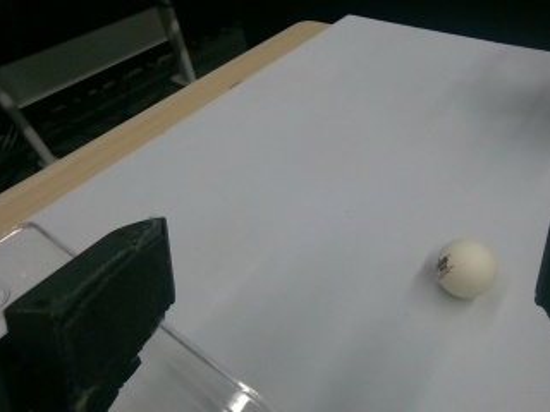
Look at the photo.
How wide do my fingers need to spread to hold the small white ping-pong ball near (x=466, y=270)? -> 3.6 cm
